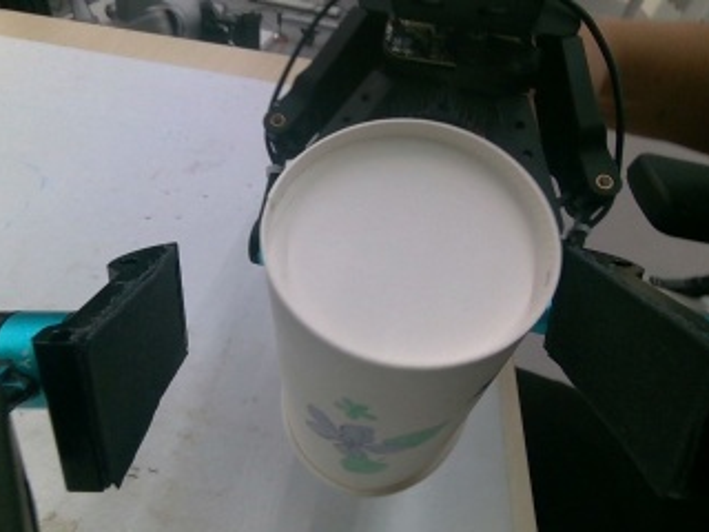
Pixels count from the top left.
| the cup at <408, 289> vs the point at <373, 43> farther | the point at <373, 43> |
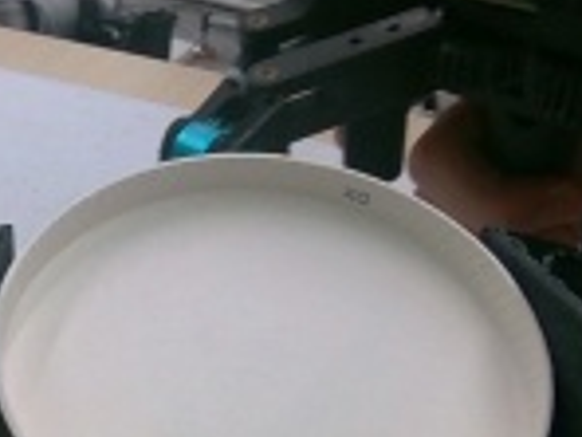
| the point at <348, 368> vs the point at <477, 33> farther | the point at <477, 33> |
